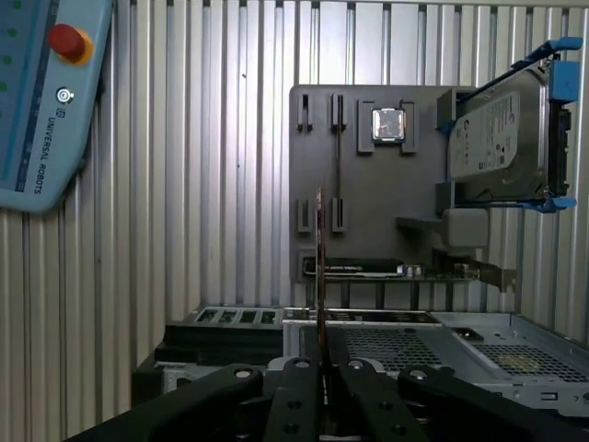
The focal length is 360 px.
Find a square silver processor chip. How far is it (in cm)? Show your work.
Position in the image: (387, 120)
Edge pixels: (388, 108), (388, 142)
Size in the image = 142 - 108 = 34 px
Actual size: about 3.5 cm
Depth = focal length * actual size / size in the image = 360 * 3.5 / 34 = 37.1 cm
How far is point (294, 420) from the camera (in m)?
0.08
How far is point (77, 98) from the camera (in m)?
0.36
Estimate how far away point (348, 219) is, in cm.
39.7
